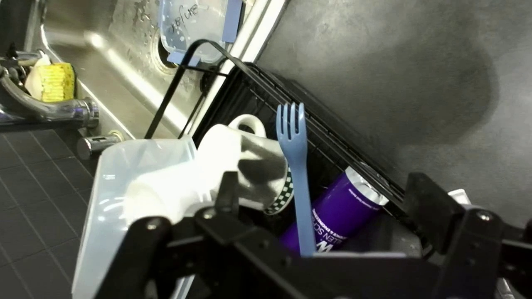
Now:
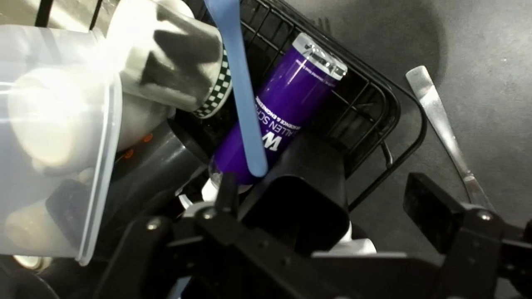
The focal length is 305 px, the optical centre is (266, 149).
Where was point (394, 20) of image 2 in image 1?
[437, 145]
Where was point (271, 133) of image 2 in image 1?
[324, 242]
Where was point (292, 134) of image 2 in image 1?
[341, 242]
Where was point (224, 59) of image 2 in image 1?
[288, 175]
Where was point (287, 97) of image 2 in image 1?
[339, 215]
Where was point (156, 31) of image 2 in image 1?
[240, 161]
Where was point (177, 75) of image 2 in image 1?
[251, 190]
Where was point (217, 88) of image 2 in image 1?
[281, 197]
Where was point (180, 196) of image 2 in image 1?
hidden
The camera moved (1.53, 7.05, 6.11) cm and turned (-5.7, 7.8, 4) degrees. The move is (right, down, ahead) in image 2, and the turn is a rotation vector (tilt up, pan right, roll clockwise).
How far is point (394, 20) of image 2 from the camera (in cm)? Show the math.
Match in image 1: (437, 145)
Lens distortion: small
Corrected for the turn = (437, 145) rotated by (5.7, -7.8, -4) degrees = (385, 106)
Shift in y = 106 − 20 = 86 px
Pixels from centre = 106 − 149 = -43 px
Depth = (focal length × move down − pixels from centre × move ahead) / shift = (305 × 7.05 − (-43) × 6.11) / 86 = (2150.25 − (-262.73)) / 86 = 2412.98 / 86 = 28.1 cm
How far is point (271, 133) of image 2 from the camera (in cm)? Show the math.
Match in image 1: (324, 242)
Lens distortion: small
Corrected for the turn = (324, 242) rotated by (5.7, -7.8, -4) degrees = (286, 206)
Shift in y = 206 − 133 = 73 px
Pixels from centre = 206 − 149 = 57 px
Depth = (focal length × move down − pixels from centre × move ahead) / shift = (305 × 7.05 − 57 × 6.11) / 73 = (2150.25 − 348.27) / 73 = 1801.98 / 73 = 24.7 cm
